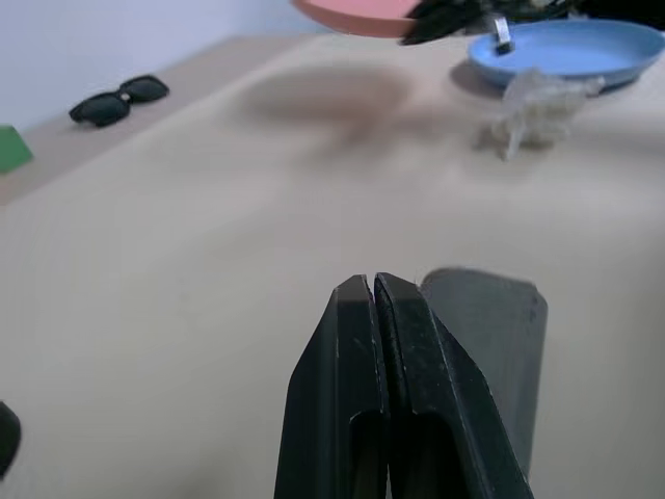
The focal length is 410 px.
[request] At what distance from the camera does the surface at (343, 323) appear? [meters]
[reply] Looks like 0.072 meters.
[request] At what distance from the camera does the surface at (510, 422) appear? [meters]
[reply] Looks like 0.140 meters.
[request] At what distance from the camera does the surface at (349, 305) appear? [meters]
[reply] Looks like 0.077 meters.
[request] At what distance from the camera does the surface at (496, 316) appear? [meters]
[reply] Looks like 0.170 meters.
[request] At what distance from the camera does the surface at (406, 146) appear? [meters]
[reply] Looks like 0.355 meters.
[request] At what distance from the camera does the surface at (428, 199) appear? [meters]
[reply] Looks like 0.291 meters.
